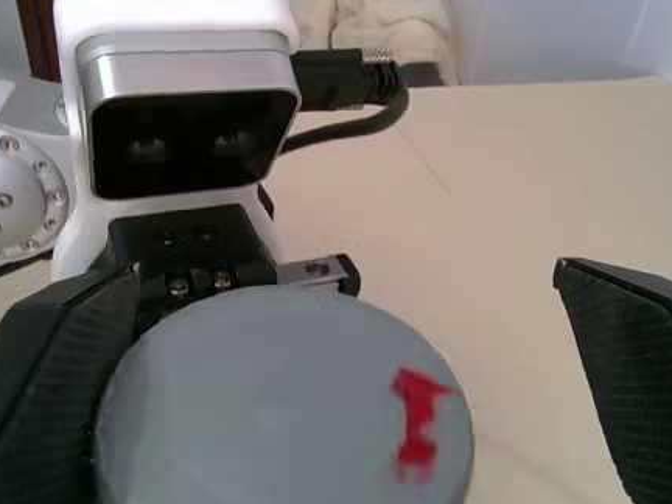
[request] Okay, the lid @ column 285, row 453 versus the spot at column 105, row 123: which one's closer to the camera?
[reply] The lid @ column 285, row 453
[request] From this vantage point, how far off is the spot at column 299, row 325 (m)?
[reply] Roughly 0.086 m
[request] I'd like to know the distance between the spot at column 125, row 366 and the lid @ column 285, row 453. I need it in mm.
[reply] Roughly 24 mm
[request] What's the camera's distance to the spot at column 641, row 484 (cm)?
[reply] Roughly 8.0 cm
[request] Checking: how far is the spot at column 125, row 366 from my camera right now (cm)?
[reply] Roughly 7.8 cm
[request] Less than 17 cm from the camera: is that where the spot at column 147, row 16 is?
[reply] Yes
